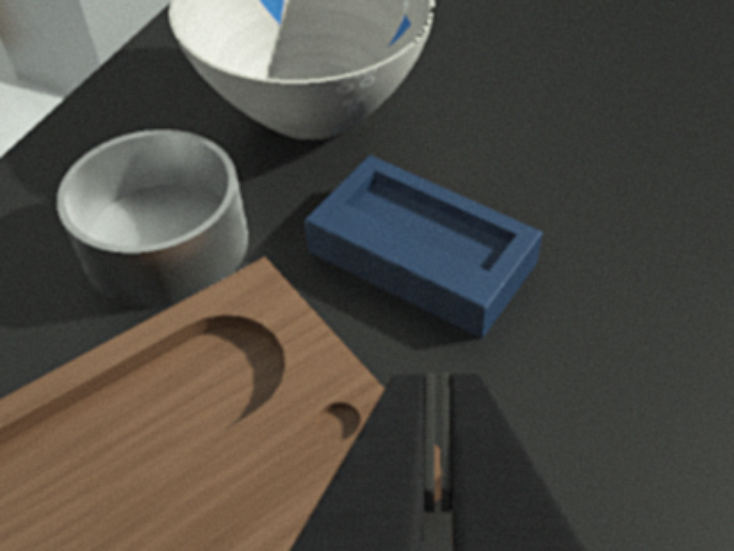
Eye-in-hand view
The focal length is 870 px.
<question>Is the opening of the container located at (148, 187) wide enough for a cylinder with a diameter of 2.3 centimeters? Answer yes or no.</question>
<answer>yes</answer>
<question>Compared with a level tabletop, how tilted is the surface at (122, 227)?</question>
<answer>0 degrees</answer>
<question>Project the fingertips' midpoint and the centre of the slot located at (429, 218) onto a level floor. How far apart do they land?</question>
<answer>9.1 centimeters</answer>
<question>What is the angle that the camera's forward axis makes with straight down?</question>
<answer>40 degrees</answer>
